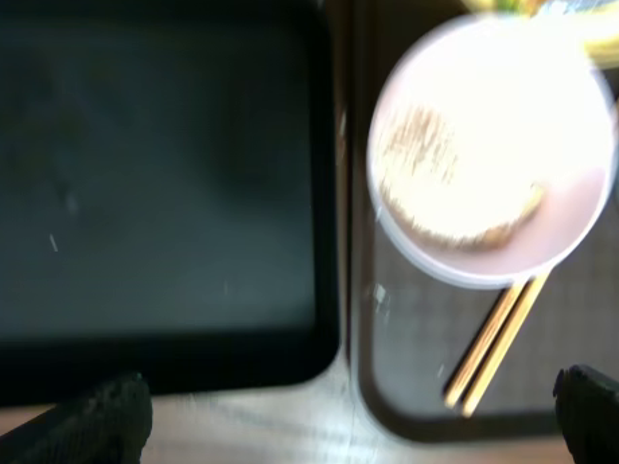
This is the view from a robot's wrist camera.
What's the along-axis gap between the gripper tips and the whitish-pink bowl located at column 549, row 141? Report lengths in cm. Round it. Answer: 16 centimetres
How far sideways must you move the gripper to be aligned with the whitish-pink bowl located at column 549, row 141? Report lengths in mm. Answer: right: 106 millimetres
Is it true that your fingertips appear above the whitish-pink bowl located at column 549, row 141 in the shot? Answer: no
